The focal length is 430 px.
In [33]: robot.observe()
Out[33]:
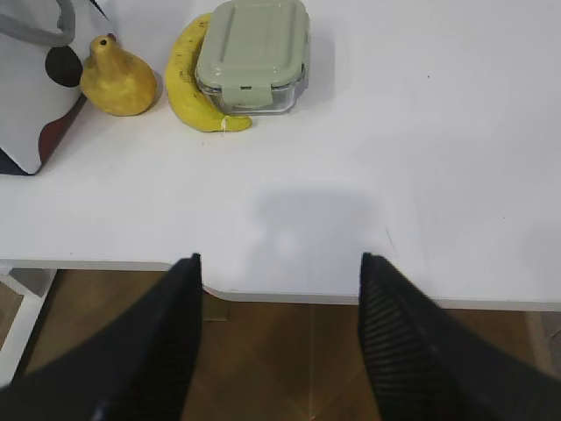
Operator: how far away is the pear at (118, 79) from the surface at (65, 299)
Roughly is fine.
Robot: 1.02 meters
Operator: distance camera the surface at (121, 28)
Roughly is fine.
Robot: 0.56 meters
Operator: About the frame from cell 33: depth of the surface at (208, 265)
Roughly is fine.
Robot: 0.36 meters
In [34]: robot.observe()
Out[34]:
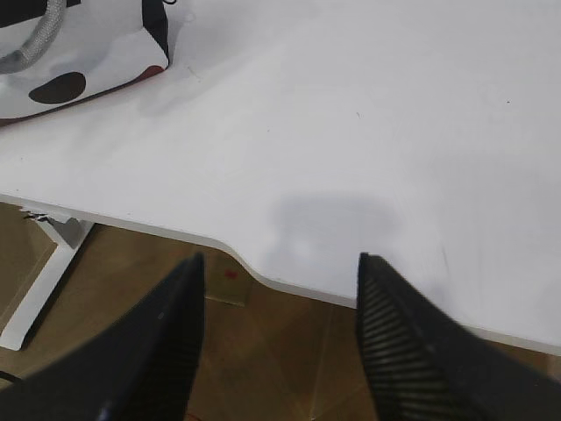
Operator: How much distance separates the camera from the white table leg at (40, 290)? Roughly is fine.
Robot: 1.20 meters
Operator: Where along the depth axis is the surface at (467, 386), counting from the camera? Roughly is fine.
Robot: 0.06 meters
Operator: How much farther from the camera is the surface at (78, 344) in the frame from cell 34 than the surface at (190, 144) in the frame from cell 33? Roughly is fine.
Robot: 0.68 meters
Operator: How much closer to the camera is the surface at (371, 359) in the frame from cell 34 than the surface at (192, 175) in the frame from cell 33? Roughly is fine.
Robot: 0.32 meters
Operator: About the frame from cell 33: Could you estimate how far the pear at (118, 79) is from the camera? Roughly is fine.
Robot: 0.42 meters
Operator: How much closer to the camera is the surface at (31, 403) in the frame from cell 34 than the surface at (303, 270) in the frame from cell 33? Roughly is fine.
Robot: 0.29 meters
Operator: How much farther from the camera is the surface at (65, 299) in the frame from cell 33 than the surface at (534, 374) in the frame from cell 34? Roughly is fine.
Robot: 1.17 meters
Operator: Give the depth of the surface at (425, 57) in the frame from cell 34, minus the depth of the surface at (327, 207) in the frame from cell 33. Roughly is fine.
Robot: 0.12 meters
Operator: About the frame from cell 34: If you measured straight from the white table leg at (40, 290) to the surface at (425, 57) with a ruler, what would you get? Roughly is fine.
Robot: 1.16 meters
